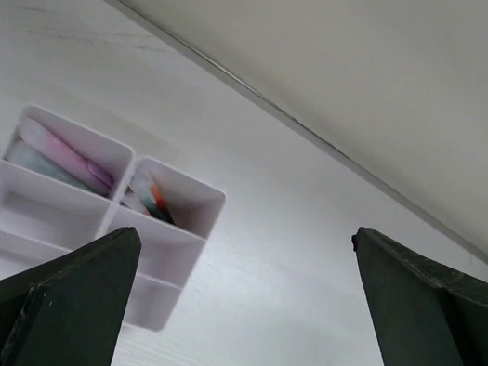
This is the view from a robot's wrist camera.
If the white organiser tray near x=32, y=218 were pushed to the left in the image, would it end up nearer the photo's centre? no
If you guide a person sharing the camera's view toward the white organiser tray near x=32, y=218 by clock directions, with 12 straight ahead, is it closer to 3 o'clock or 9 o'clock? 9 o'clock
